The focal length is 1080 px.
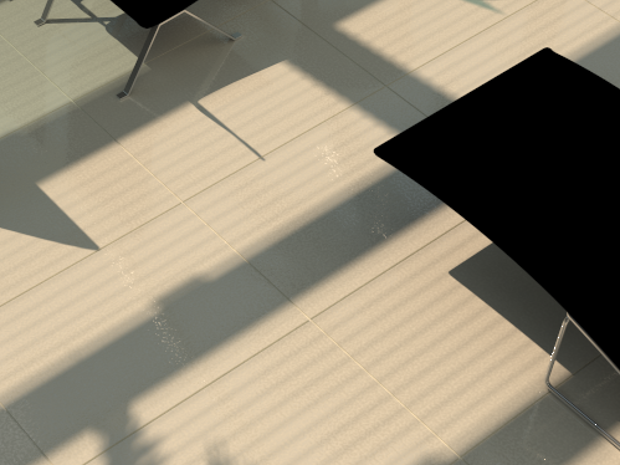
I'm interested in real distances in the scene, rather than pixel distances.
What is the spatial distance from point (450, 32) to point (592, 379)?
205cm

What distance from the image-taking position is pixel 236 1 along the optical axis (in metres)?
5.60

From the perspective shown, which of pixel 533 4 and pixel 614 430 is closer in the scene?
pixel 614 430

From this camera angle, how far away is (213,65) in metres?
5.27

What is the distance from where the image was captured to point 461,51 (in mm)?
5356

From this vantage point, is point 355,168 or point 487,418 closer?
point 487,418

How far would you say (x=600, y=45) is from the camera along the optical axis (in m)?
5.40

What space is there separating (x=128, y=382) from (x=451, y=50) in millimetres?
2324

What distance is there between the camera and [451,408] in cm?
393

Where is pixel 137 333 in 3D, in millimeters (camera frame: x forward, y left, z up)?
(4147, 657, -375)

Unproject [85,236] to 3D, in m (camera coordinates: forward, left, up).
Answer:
(4.50, 0.91, -0.02)

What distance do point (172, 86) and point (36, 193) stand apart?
86cm

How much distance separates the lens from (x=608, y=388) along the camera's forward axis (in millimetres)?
4000

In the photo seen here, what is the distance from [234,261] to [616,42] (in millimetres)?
2182

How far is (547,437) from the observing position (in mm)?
3843

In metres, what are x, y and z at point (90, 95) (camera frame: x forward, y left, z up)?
(5.11, 0.99, 0.59)

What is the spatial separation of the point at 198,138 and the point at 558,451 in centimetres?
211

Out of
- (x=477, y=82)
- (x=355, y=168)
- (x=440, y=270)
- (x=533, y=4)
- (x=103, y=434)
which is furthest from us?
(x=533, y=4)

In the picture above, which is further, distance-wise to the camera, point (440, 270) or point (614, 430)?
point (440, 270)

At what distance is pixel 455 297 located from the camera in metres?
4.30

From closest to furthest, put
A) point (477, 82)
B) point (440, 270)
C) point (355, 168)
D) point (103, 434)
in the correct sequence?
1. point (103, 434)
2. point (440, 270)
3. point (355, 168)
4. point (477, 82)

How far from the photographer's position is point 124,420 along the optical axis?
3858mm

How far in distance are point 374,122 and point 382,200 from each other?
477mm
